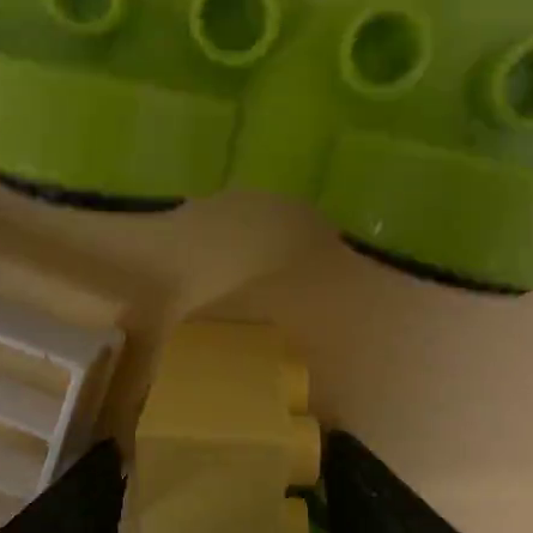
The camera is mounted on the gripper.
> Estimate the straight-line distance from the gripper tips to the yellow brick located at (206,383). Measure in m.
0.034 m
